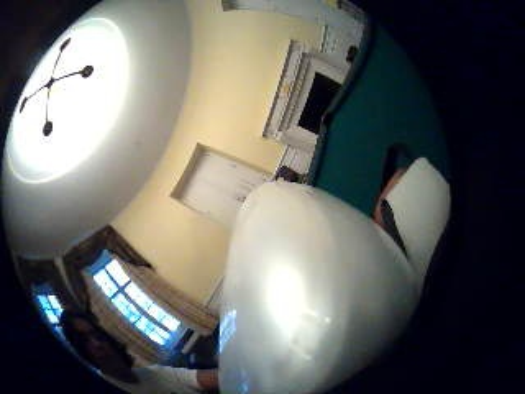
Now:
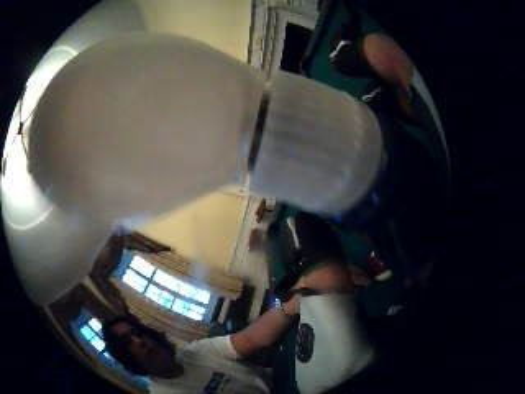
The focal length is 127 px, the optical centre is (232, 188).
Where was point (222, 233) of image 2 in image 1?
[208, 266]
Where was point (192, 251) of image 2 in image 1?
[173, 276]
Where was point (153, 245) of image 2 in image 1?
[135, 256]
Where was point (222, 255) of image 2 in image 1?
[203, 289]
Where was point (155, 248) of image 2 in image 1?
[135, 260]
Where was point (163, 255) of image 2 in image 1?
[142, 270]
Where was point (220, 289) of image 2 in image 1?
[192, 322]
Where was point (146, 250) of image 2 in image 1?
[126, 259]
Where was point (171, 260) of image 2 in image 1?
[149, 277]
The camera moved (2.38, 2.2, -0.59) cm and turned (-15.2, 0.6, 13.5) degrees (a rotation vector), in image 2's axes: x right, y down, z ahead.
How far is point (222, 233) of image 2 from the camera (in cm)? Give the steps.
Match in image 1: (208, 266)
Lens distortion: too large to triangulate
Depth: about 240.1 cm
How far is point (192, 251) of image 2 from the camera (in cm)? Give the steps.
Match in image 1: (173, 276)
Lens distortion: too large to triangulate
Depth: about 225.9 cm
